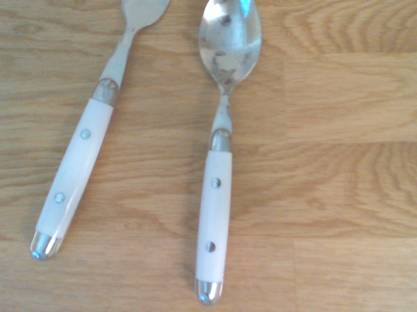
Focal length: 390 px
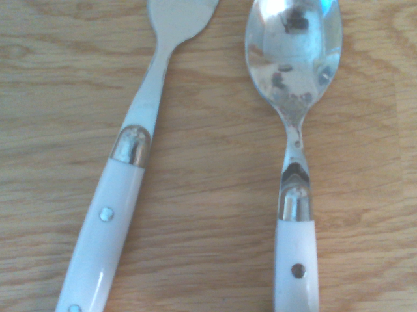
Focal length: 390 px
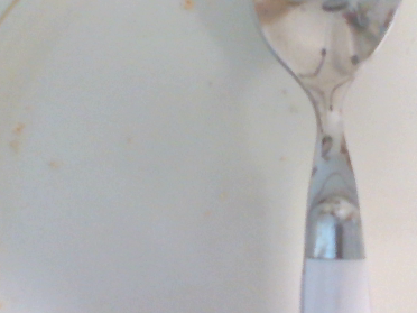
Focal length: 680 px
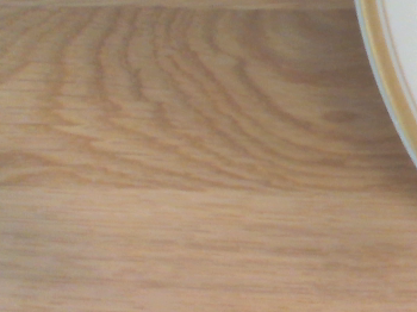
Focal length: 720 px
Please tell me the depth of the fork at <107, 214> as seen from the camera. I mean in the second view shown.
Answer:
13.7 centimeters
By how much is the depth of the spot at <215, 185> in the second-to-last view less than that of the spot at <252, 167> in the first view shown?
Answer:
5.2 centimeters
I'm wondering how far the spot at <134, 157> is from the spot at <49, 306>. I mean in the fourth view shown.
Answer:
4.7 centimeters
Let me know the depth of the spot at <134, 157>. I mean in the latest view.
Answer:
20.3 centimeters
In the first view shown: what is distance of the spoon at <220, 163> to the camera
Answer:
20.2 centimeters
